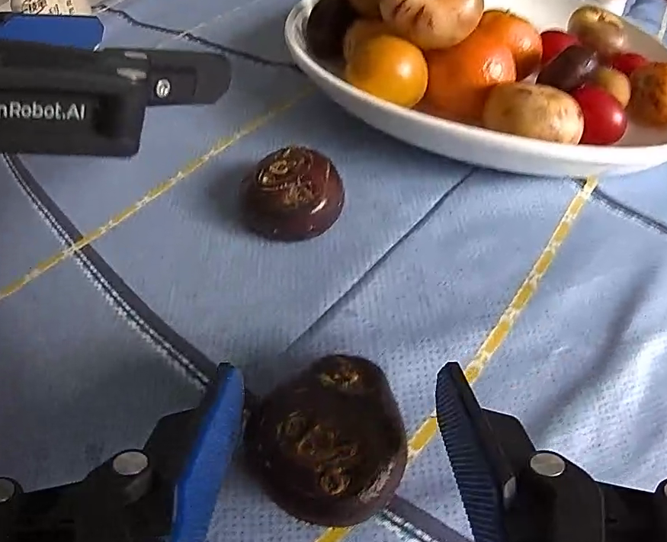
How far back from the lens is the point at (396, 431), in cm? 11.8
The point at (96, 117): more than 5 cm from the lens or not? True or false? true
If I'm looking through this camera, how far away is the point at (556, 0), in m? 0.293
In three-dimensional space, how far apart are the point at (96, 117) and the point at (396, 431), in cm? 10.7
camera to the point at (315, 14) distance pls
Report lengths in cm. 22.8
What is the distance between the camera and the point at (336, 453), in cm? 11.2
